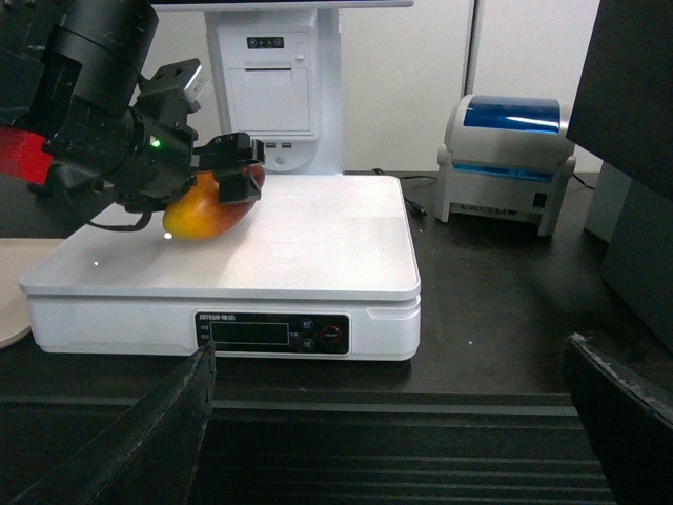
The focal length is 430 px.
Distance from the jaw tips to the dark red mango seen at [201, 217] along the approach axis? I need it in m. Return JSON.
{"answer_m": 0.270}

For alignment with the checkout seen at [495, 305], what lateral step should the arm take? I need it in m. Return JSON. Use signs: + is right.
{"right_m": 0.159}

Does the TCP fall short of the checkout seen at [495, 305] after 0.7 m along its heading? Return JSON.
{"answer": false}

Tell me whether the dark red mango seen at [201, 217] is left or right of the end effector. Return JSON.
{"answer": "left"}

